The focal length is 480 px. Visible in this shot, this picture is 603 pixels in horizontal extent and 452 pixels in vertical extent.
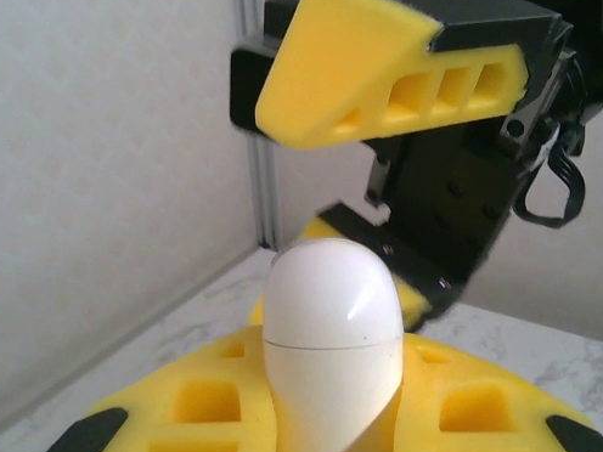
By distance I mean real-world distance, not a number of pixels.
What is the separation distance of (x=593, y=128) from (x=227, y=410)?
67.6cm

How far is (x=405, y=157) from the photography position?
181mm

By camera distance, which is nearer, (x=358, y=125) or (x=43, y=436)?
(x=358, y=125)

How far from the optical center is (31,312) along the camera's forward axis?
59.5 cm

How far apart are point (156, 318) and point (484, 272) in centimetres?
52.9

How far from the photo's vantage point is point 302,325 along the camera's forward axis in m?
0.061

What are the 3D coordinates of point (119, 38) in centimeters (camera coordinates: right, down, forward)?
(-23.1, -23.9, 61.2)

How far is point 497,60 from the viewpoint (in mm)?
106

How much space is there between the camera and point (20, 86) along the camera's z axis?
1.719 ft

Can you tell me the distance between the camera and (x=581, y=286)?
686 millimetres

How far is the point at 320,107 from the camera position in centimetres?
9.7

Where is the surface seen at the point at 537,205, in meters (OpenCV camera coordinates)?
(0.346, -0.029, 0.675)

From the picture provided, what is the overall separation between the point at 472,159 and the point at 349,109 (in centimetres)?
7.8

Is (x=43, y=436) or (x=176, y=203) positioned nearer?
(x=43, y=436)

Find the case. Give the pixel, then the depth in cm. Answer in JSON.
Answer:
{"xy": [333, 351], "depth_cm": 6.0}

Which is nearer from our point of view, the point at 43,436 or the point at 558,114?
the point at 558,114

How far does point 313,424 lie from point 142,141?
67.5 centimetres

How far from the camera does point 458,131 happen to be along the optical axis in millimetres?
159
